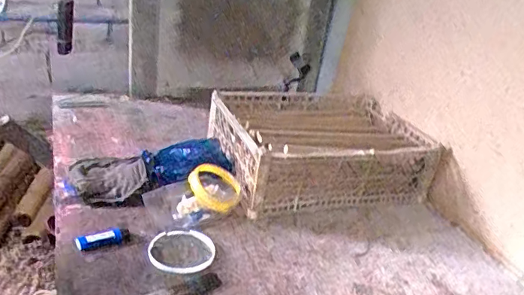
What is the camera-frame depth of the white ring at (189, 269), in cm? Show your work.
Opposite edges: (147, 252), (216, 252)
Actual size parallel to the image plane ≈ 11.1 cm
Size in pixels = 216 - 147 = 69 px
Focal length ≈ 480 px
Distance = focal length · actual size / size in pixels = 480 · 11.1 / 69 = 77.2 cm
